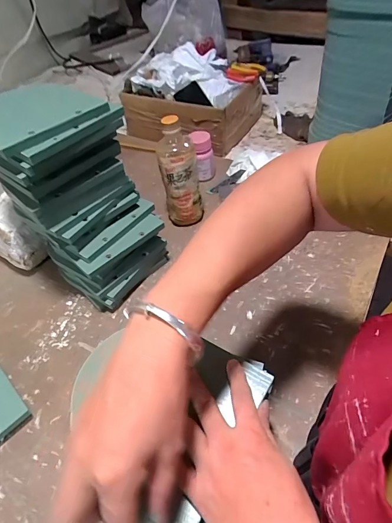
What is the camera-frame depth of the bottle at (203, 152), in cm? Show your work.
Edges: (198, 130), (209, 180)
True size across the view ≈ 11.7 cm
Size in pixels = √((209 − 198)² + (180 − 130)²) = 51 px
Focal length ≈ 340 px
Distance from the camera = focal length × true size ÷ size in pixels = 340 × 11.7 ÷ 51 = 78.0 cm
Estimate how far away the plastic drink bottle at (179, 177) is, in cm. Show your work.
Edges: (168, 115), (189, 226)
True size across the view ≈ 21.0 cm
Size in pixels = √((189 − 168)² + (226 − 115)²) = 113 px
Distance from the camera = focal length × true size ÷ size in pixels = 340 × 21.0 ÷ 113 = 63.2 cm
